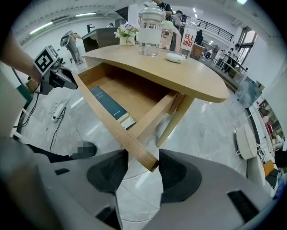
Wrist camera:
Depth of the table leg seen at (179,114) from the viewer? No need to be exact. The scene depth at the table leg seen at (179,114) is 0.23 m.
How much distance separates the camera from the spot at (181,71)? No need to be exact. Seen from the camera, the spot at (181,71) lies at a depth of 0.15 m.
How far does the spot at (88,116) lie from the point of view of this shot? No need to be exact. Along the camera's viewing axis, the spot at (88,116) is 0.57 m out.
Please compute the straight-line distance between the spot at (148,48) and the spot at (181,71). No need to be exact. The spot at (148,48) and the spot at (181,71) sit about 0.16 m from each other.
I need to know if the spot at (159,174) is closer than 0.59 m to the camera. yes
The spot at (161,131) or the spot at (148,48), farther from camera? Of the spot at (161,131) and the spot at (148,48), the one sitting further away is the spot at (161,131).
Determine the additional camera distance of the spot at (168,67) over the spot at (193,96). No need to be exact. Subtracting the depth of the spot at (193,96) from that of the spot at (168,67) gives 0.04 m.
